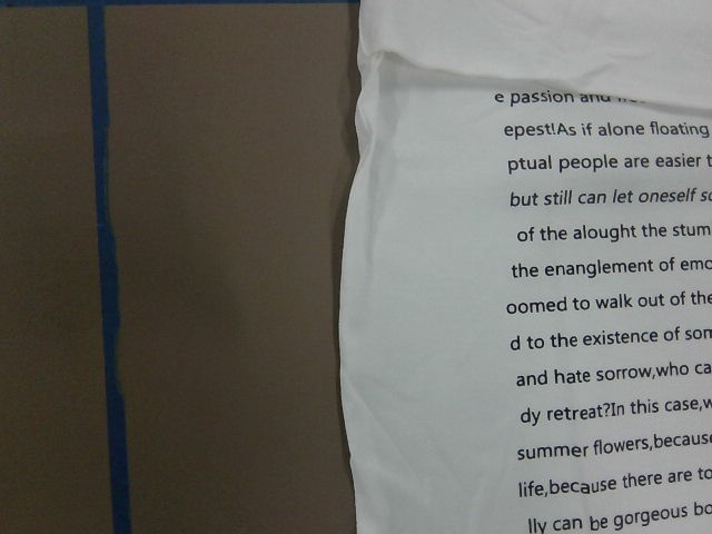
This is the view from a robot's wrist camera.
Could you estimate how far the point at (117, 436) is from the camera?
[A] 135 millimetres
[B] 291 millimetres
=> B
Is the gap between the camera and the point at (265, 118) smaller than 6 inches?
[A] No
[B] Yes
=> A
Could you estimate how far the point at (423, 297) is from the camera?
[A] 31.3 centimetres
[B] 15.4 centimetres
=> A
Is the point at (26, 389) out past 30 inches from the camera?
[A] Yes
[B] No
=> B
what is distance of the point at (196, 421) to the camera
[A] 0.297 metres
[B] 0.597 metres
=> A
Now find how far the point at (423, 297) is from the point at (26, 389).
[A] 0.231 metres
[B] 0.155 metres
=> A
